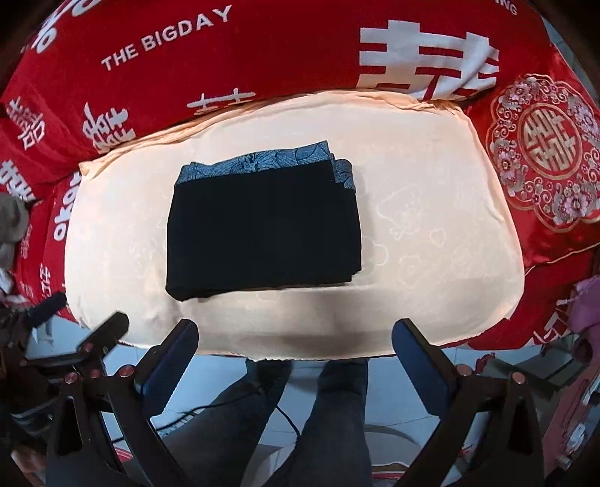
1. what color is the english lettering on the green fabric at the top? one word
White, though the fabric is red, not green.
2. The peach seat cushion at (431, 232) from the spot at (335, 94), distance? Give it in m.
0.342 metres.
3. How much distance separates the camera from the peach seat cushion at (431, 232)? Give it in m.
0.342 metres.
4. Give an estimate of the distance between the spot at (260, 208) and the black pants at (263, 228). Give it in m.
0.029 metres.
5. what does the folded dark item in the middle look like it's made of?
Some kind of cloth
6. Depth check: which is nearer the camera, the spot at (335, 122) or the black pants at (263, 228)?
The black pants at (263, 228).
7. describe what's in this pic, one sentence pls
A folded black garment with a blue patterned edge lies on a peach-colored padded surface surrounded by red fabric with white lettering, with black gripper fingers and someone's legs visible at the bottom.
